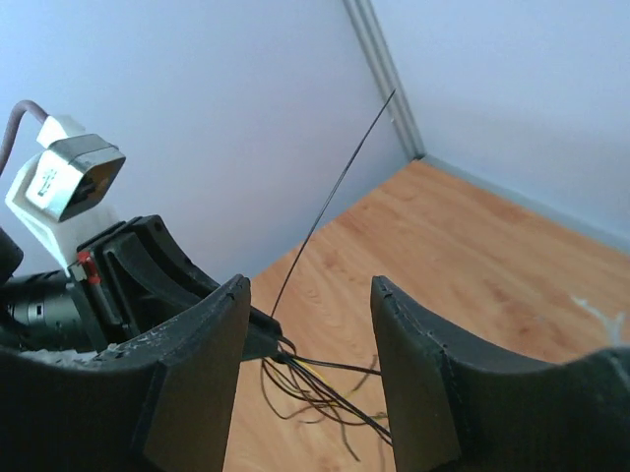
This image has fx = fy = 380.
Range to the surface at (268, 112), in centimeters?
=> Estimated at 69.8 centimeters.
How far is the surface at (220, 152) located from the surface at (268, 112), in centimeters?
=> Estimated: 11.5 centimeters.
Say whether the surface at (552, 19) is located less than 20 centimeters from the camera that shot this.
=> no
